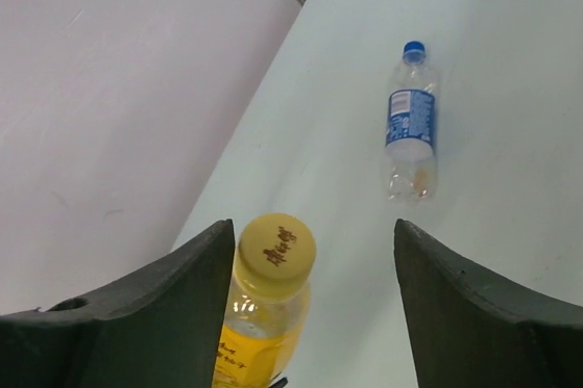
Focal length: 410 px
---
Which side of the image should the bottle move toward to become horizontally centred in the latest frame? Left.
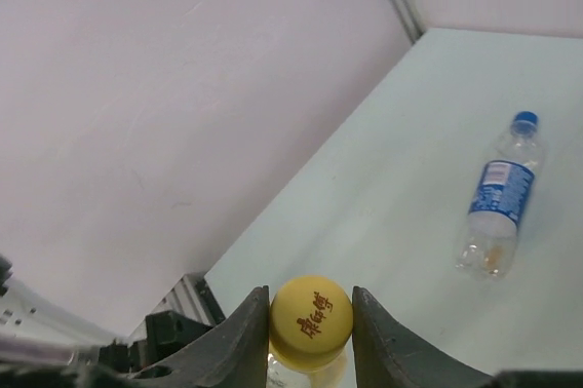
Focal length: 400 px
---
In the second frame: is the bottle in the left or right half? Right.
